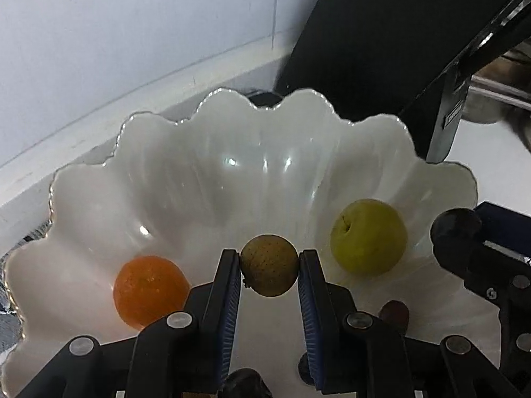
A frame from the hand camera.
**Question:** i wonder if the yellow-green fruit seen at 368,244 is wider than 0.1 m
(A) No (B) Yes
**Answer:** A

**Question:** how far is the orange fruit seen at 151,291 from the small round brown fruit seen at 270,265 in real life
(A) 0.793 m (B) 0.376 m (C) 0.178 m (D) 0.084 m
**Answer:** D

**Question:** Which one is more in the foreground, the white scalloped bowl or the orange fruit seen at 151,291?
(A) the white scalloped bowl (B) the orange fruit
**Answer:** B

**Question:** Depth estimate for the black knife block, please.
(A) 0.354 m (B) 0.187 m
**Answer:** B

